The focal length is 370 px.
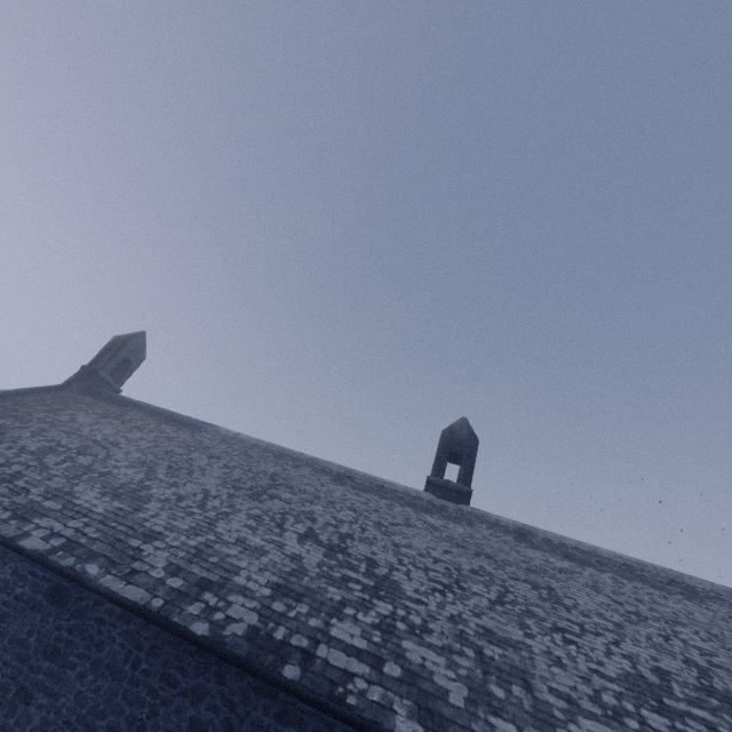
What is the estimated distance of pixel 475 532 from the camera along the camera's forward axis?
13.1 metres

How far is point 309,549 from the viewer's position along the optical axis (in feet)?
33.4

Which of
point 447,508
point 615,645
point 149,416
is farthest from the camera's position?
point 149,416

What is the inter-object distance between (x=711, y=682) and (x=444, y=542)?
6.61 meters

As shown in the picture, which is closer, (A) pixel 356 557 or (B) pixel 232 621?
(B) pixel 232 621

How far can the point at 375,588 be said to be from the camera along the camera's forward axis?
9227 mm

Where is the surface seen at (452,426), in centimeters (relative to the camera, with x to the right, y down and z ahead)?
(396, 276, 1680)

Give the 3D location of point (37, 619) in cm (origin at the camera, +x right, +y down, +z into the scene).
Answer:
(-687, 529, 764)

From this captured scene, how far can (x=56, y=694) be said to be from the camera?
6.87 meters

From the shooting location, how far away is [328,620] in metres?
7.98

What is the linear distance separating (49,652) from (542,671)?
1010cm

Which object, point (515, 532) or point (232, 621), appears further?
point (515, 532)

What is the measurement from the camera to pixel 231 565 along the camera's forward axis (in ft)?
29.6

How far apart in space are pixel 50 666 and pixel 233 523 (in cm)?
437

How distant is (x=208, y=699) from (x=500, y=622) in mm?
6594

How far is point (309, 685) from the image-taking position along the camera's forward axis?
6535 millimetres

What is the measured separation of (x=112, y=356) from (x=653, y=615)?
25135mm

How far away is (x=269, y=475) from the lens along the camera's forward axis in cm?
1406

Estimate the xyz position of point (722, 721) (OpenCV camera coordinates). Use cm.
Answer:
(721, 719, 741)

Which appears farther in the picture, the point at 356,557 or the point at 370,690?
the point at 356,557

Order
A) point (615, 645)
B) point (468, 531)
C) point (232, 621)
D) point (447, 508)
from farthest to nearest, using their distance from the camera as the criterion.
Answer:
point (447, 508)
point (468, 531)
point (615, 645)
point (232, 621)

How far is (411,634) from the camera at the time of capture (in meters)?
8.06

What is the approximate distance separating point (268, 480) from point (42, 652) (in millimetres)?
7043
